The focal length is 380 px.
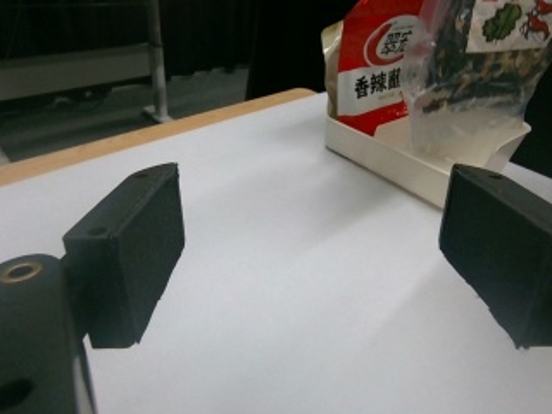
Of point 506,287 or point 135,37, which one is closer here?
point 506,287

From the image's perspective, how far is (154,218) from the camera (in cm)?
8.0

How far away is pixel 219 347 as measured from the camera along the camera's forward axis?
27.1cm

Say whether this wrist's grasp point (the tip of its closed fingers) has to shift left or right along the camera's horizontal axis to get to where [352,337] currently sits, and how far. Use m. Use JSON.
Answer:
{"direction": "right", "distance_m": 0.051}

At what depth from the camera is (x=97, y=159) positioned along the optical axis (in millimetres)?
460

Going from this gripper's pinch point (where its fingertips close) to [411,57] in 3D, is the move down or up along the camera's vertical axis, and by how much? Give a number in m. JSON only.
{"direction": "up", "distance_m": 0.123}

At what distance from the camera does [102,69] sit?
1730 millimetres

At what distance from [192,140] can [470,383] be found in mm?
427

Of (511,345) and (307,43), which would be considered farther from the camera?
(307,43)

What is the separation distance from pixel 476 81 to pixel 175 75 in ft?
8.06

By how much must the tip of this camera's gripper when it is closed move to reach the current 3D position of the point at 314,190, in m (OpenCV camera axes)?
(0.038, -0.015, 0.344)

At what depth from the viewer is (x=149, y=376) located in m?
0.25

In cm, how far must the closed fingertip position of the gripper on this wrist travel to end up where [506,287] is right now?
5.6

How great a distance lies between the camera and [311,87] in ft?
4.77

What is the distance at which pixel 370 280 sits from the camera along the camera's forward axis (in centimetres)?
34.1

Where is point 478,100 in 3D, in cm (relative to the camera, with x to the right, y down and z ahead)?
(18.5, -9.7, 33.3)

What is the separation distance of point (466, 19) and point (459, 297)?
0.23 meters

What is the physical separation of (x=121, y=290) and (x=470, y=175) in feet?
0.29

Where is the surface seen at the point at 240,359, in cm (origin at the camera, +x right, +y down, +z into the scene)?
(-2.5, 10.8, 26.5)

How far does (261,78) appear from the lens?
1.58 metres

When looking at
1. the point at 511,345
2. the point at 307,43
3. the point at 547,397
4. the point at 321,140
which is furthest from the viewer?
the point at 307,43

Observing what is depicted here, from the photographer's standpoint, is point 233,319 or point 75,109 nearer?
point 233,319

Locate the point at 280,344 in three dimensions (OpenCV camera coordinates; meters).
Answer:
(0.003, 0.102, 0.279)

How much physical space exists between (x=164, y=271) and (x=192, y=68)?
2.69 meters

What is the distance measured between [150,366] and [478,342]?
0.828 feet

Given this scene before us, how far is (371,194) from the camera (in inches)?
18.03

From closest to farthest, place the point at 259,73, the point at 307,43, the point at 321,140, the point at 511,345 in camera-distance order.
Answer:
the point at 511,345 < the point at 321,140 < the point at 307,43 < the point at 259,73
